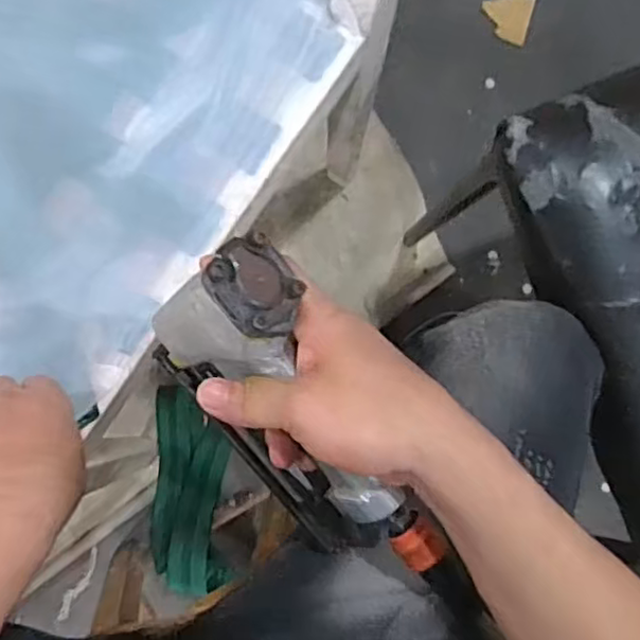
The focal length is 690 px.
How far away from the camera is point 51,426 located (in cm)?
45.0

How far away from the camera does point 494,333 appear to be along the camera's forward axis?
0.502 meters

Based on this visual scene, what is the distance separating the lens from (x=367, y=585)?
1.435 ft

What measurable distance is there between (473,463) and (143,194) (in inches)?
14.73

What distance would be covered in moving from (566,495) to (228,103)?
40.4cm

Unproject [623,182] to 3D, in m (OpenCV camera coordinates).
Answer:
(0.250, -0.108, 0.565)

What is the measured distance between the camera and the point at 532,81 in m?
1.026

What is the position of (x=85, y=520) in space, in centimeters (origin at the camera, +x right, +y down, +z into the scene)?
(-32.1, 28.3, 95.2)

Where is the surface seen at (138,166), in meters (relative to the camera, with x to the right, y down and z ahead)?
(-0.144, -0.118, 0.580)

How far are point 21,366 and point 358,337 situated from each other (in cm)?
33.7

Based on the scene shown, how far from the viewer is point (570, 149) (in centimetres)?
57.3

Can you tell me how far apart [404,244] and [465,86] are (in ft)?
0.869

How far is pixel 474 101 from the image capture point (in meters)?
1.056

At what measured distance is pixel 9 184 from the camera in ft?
1.913

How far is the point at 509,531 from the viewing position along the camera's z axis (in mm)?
322

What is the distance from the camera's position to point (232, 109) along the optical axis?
582 mm
